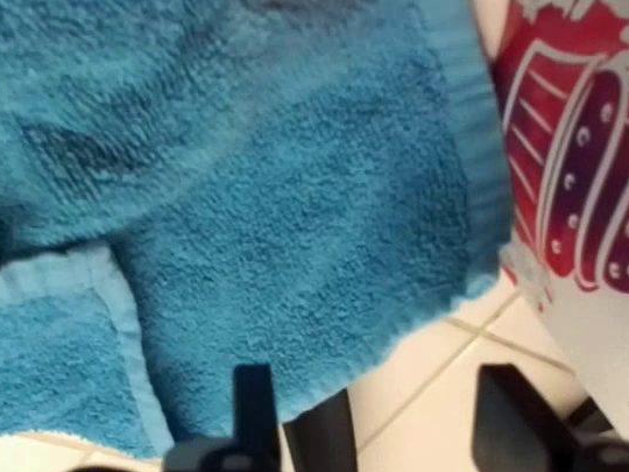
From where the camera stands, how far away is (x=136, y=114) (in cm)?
21.1

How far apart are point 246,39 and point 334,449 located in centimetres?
16.6

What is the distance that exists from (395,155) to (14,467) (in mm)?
183

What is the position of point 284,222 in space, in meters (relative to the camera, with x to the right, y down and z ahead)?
(-0.009, -0.004, 0.261)

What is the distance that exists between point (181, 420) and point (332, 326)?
65 millimetres

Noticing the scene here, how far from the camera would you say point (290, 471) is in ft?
1.04

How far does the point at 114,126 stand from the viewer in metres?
0.21

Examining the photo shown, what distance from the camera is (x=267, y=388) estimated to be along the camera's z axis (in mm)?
152

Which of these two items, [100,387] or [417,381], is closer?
[100,387]

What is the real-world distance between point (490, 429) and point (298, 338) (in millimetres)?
123

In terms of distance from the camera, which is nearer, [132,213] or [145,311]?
[132,213]

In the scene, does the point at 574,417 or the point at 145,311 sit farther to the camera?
the point at 574,417

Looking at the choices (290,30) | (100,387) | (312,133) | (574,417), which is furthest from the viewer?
(574,417)

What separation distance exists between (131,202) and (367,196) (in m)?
0.08

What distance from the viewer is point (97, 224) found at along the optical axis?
0.22m

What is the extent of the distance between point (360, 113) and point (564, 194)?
0.202ft

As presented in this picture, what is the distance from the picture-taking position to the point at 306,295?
0.27 metres

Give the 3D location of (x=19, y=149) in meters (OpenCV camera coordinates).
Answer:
(-0.073, -0.022, 0.208)

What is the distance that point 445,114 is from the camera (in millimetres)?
256

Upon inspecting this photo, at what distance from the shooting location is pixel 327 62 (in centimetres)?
22.7

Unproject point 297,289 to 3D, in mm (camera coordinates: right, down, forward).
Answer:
(-6, 17, 270)

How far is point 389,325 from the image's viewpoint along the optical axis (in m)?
0.27

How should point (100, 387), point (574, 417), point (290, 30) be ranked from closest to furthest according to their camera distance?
point (290, 30) < point (100, 387) < point (574, 417)
